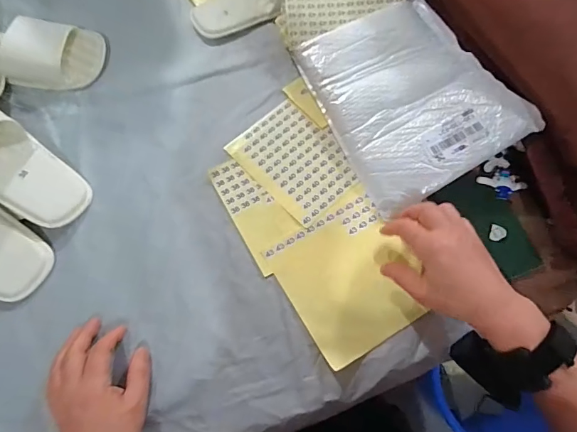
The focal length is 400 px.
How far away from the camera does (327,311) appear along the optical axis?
1.440ft

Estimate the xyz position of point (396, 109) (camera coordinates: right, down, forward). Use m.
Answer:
(0.136, -0.134, 0.496)

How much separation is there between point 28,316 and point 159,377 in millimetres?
172

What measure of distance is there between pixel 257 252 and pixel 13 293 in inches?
10.92

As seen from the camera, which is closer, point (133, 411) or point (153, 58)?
point (133, 411)

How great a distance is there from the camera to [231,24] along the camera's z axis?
0.587 meters

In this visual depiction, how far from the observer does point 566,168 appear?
0.414m

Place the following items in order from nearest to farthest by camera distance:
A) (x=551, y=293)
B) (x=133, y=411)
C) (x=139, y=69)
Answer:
(x=133, y=411), (x=551, y=293), (x=139, y=69)

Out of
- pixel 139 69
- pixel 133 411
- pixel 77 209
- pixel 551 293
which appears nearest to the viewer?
pixel 133 411

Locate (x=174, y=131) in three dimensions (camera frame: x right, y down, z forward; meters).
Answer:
(-0.150, -0.111, 0.528)

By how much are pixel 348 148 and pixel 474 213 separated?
310mm

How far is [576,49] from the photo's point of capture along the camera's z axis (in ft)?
1.449

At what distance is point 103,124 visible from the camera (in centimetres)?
53.8

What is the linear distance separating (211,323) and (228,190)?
0.530 feet

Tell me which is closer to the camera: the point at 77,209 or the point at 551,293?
the point at 551,293

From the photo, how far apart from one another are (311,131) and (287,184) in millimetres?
84

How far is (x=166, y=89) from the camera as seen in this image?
0.554 m

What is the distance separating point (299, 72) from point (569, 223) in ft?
1.244

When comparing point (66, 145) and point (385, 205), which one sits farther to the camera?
point (66, 145)

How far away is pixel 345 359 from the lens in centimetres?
41.6

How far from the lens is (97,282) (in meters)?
0.466

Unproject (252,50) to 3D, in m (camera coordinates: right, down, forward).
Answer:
(-0.053, -0.243, 0.583)

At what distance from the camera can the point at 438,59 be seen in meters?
0.509
